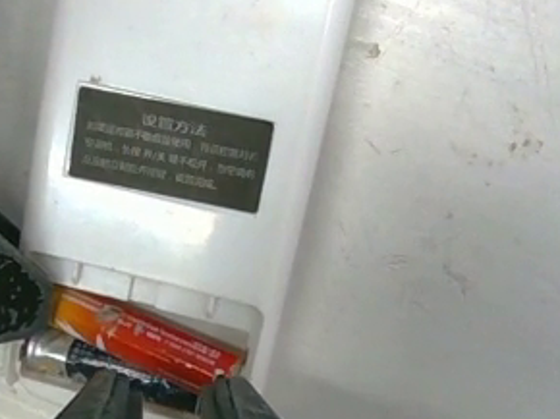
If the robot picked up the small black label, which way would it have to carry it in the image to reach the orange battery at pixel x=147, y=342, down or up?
down
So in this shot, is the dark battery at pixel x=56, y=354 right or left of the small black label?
left
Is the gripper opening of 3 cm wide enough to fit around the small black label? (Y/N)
Y
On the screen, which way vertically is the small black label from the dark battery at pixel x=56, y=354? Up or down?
up
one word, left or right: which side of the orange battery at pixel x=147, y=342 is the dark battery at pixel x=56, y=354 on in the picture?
left
